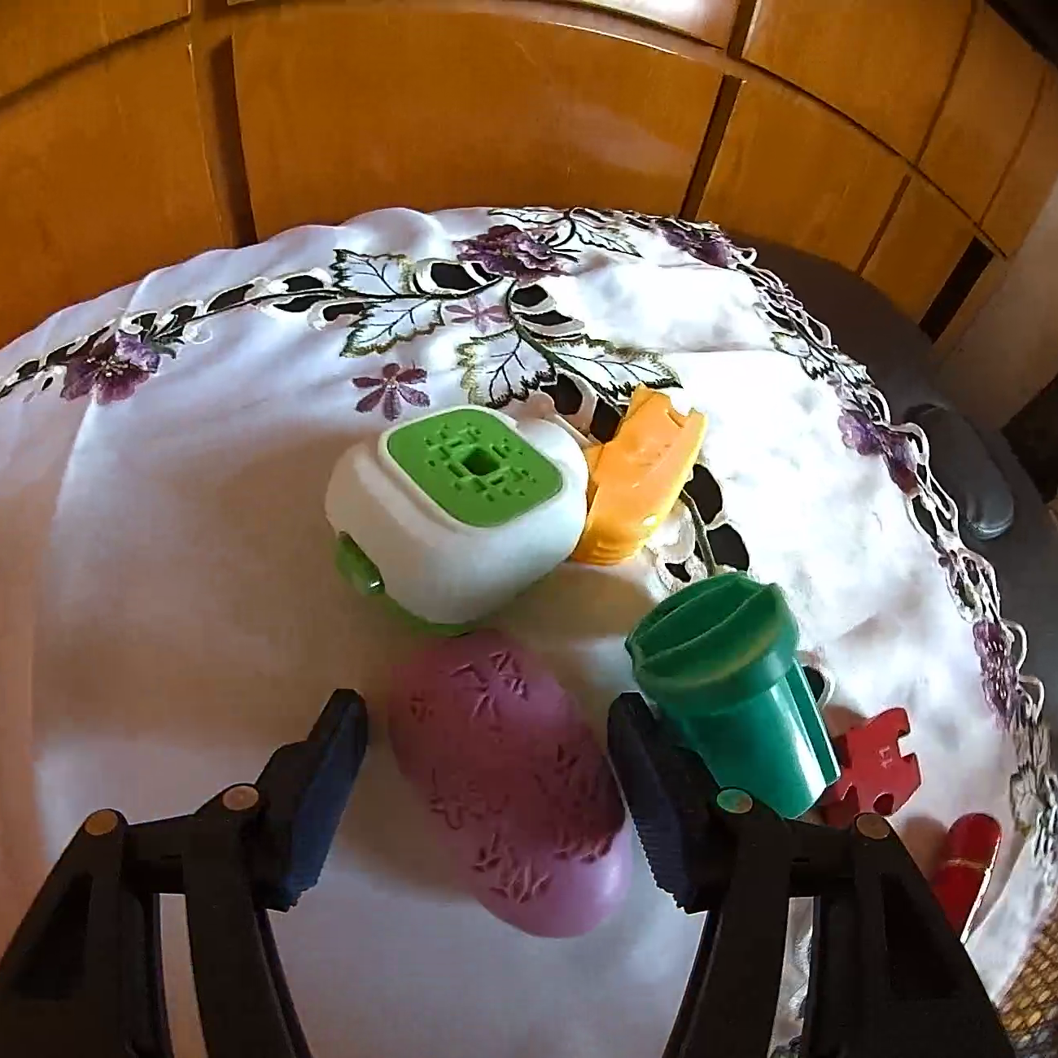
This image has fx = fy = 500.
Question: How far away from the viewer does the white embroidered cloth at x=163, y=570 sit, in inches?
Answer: about 5.1 inches

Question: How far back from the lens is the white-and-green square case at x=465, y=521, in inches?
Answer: about 3.9 inches

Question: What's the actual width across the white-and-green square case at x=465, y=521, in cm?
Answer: about 4.7 centimetres

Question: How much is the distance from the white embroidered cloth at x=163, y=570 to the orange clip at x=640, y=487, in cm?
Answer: about 14.4 centimetres

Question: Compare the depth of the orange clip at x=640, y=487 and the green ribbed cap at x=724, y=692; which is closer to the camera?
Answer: the green ribbed cap

